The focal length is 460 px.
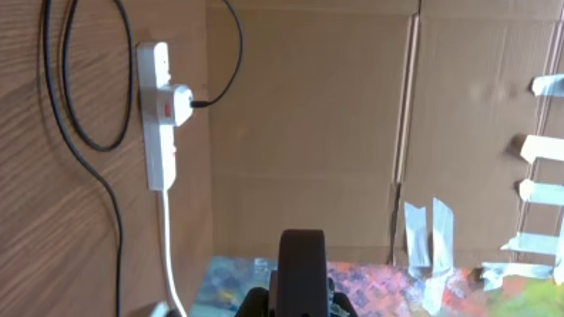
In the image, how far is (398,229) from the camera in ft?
3.66

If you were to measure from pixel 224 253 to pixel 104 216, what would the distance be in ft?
2.16

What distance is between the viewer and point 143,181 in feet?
2.12

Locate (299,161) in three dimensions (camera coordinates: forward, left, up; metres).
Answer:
(1.066, -0.042, -0.006)

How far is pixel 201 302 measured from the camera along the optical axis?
121.8cm

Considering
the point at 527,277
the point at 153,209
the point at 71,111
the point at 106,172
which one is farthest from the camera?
the point at 527,277

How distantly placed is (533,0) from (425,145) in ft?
1.22

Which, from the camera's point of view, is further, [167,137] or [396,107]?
[396,107]

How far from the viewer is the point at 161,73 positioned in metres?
0.62

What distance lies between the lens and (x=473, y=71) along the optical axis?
96.9 cm

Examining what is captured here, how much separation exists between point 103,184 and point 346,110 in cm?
63.6

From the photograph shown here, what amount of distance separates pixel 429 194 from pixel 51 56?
881mm

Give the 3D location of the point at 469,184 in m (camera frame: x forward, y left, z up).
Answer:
(1.063, -0.439, -0.060)

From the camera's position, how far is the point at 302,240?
8.0 centimetres

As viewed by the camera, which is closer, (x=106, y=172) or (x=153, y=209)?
(x=106, y=172)

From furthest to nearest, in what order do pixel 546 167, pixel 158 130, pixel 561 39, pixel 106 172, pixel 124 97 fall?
pixel 546 167
pixel 561 39
pixel 158 130
pixel 124 97
pixel 106 172

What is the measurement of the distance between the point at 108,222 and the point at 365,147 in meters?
0.64

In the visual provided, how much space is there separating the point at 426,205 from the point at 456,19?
0.43 m

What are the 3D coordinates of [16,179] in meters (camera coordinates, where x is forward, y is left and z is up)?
(0.369, 0.206, -0.016)

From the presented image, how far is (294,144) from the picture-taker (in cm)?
105.3

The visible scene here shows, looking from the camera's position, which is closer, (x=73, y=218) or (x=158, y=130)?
(x=73, y=218)

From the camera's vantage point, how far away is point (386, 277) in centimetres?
117.2

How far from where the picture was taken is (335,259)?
3.786ft
